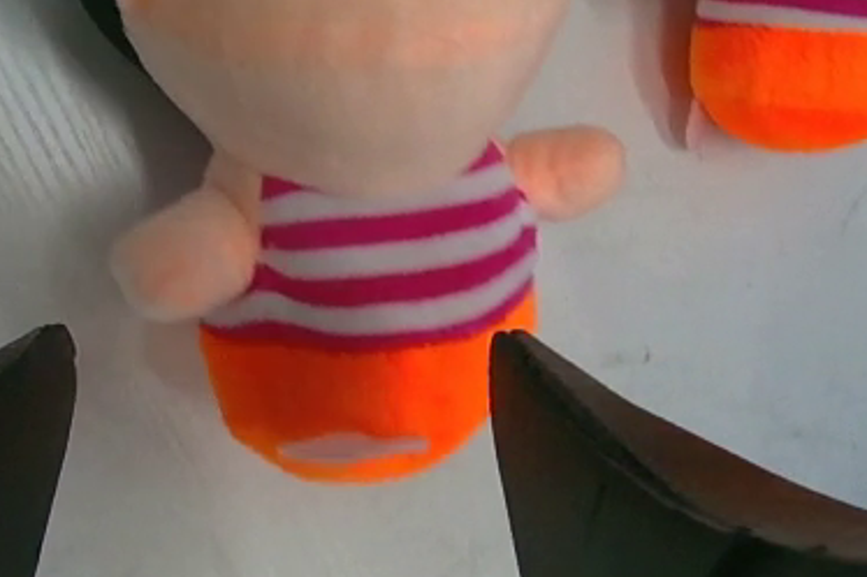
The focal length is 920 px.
- end effector lateral offset to the peach-headed toy at (x=344, y=70) (centimeters; positive means left): -0.9
- forward distance from the jaw tips along the gripper's axis to the peach-headed toy at (x=344, y=70) (centimeters): 4.1
